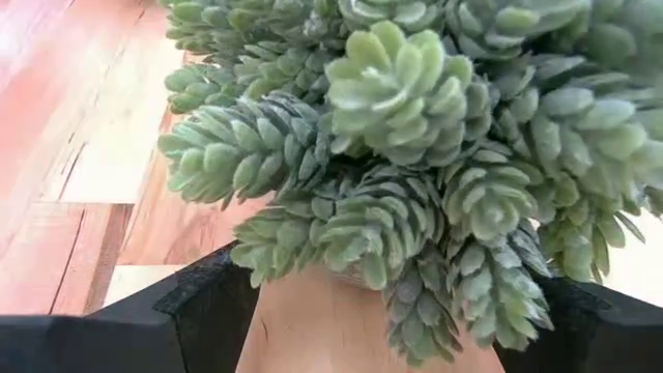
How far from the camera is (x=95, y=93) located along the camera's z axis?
195 millimetres

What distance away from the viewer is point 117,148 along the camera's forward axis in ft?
0.57

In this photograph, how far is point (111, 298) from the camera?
0.434 ft

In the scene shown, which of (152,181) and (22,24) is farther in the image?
(22,24)

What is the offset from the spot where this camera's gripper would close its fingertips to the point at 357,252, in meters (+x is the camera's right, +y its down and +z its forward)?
(-0.006, -0.008, -0.049)

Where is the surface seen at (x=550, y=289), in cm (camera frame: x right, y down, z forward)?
(4.5, 2.1, 6.9)

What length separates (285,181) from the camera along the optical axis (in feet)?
0.22

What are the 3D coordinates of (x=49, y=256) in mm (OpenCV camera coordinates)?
(-119, 28, 139)

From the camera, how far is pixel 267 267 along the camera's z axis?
0.07 meters

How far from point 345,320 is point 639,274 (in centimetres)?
15.8

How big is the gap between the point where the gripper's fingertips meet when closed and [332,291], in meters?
0.05

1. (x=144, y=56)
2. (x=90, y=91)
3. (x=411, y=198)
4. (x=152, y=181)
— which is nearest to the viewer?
(x=411, y=198)

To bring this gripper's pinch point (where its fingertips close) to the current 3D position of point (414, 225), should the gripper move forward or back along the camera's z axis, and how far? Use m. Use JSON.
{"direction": "back", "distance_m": 0.047}

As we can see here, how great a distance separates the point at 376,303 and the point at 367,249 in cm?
9.4

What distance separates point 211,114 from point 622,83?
2.84 inches

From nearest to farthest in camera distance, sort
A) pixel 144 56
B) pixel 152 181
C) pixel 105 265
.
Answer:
pixel 105 265 → pixel 152 181 → pixel 144 56

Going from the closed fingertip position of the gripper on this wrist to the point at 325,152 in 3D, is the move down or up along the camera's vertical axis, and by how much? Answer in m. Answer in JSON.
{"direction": "up", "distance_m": 0.026}

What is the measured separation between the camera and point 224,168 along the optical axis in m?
0.06

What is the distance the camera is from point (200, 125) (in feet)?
0.21

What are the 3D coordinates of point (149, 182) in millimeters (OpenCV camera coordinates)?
(-92, -3, 165)

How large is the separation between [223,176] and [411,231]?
37 mm

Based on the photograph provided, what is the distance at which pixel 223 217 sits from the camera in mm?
160

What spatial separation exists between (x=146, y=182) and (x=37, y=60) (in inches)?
4.92

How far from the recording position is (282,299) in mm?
141

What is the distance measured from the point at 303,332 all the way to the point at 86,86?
191 mm

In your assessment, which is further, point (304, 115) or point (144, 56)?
point (144, 56)

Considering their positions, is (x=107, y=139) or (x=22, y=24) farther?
(x=22, y=24)
